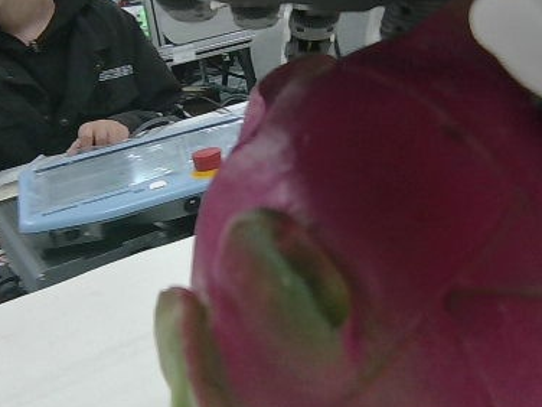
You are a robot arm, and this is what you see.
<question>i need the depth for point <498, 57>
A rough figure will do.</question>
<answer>Looking through the camera, point <498, 57> is about 0.09 m away.</answer>
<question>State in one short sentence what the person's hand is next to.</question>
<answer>The person's hand is next to a light blue panel with a clear cover.</answer>
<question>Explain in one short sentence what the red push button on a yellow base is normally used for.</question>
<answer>It is normally used to stop a machine quickly in an emergency.</answer>
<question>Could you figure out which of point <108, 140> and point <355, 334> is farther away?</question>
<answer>Between point <108, 140> and point <355, 334>, the object deeper in the scene is point <108, 140>.</answer>
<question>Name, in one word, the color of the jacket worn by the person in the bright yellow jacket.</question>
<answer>Black</answer>
